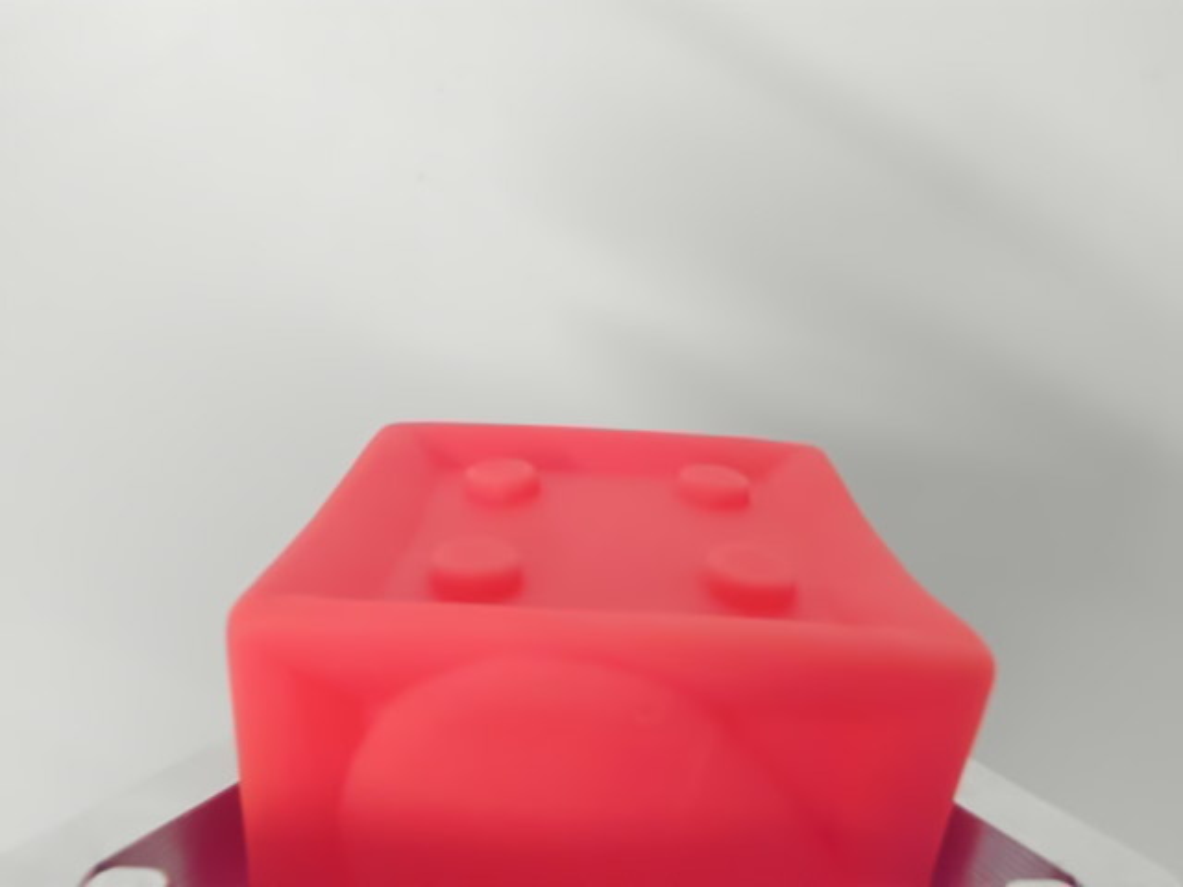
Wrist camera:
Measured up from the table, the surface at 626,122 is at 0 in.
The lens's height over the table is 9 in.
